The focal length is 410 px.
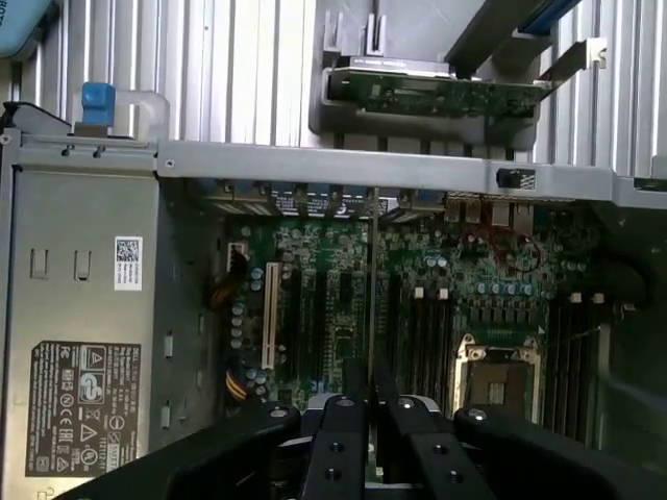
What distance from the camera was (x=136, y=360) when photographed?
0.20 metres

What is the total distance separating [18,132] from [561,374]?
421mm

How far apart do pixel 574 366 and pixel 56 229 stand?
399 mm

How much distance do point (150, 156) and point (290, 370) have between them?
217 mm

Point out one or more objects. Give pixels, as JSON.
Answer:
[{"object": "ram", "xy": [372, 292]}]

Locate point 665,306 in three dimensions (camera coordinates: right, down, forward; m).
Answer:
(0.250, 0.039, 0.304)

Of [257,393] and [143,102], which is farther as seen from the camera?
[257,393]

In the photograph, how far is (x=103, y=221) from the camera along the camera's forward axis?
19.5 cm

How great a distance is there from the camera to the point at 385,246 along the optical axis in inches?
13.88

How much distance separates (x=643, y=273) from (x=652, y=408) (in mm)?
104

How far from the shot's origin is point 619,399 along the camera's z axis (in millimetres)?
343

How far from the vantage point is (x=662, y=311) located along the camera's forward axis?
307mm

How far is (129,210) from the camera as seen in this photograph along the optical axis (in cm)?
19.6

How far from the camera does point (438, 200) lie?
0.24m

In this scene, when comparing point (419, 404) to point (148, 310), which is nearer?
point (419, 404)

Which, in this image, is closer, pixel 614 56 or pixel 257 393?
pixel 257 393

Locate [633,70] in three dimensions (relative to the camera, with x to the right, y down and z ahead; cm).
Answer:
(28.7, -17.6, 38.7)

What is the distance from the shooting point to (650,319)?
1.041ft
